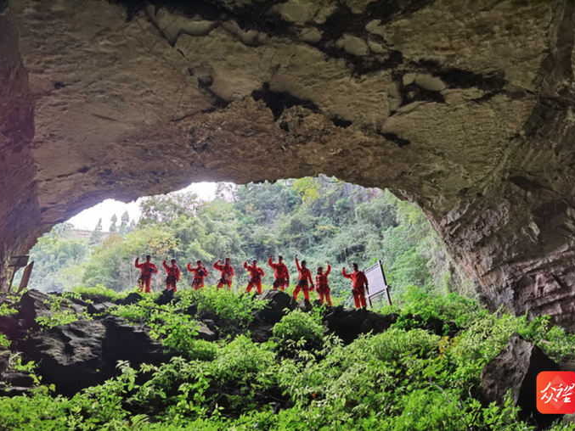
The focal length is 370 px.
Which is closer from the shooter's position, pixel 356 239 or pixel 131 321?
pixel 131 321

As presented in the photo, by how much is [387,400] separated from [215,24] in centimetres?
475

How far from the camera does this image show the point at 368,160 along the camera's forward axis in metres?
7.41

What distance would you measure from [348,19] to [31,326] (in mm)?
7123

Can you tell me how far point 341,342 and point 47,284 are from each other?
146 feet

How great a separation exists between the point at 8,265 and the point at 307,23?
29.1 feet

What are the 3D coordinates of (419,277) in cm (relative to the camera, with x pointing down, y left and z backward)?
(287, -611, -1733)

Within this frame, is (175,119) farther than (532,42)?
Yes

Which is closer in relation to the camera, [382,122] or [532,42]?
[532,42]

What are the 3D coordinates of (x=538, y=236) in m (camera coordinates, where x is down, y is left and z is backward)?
(0.38, -4.53, -6.78)

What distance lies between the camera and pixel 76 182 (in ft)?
25.1

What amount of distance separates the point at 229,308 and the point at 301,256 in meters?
18.5

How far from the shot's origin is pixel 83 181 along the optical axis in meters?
7.66

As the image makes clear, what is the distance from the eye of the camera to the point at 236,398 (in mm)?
4835

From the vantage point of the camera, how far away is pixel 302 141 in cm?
684

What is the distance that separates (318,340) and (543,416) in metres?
3.86

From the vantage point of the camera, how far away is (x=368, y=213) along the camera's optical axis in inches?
909

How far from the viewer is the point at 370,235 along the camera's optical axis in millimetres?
21623

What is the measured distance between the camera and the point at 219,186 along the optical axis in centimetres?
3571

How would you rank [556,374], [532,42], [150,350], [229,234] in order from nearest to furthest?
[556,374] < [532,42] < [150,350] < [229,234]

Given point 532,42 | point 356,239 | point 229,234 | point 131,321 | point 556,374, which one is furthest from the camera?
point 229,234

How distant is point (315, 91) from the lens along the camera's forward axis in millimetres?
5658

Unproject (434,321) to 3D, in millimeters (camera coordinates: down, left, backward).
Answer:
(2068, -2846, -7232)
